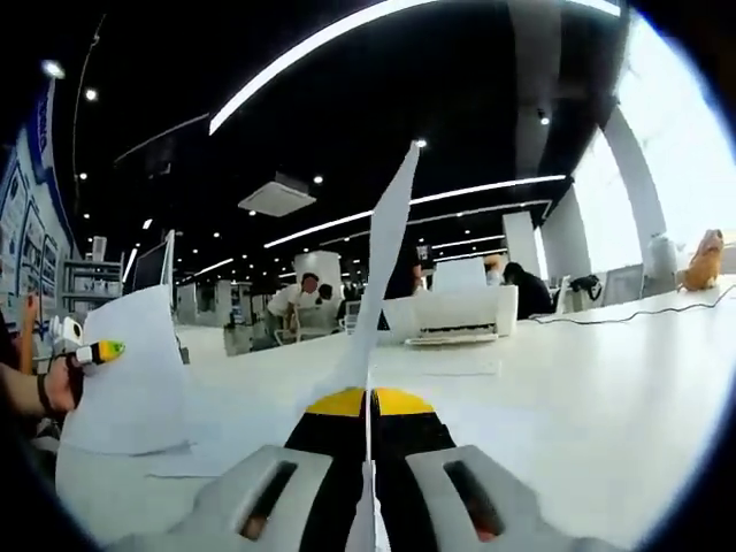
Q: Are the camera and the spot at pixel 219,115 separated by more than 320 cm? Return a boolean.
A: False
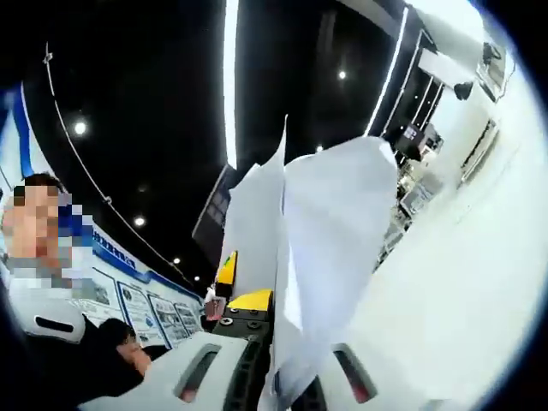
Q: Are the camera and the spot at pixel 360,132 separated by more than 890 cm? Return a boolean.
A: False
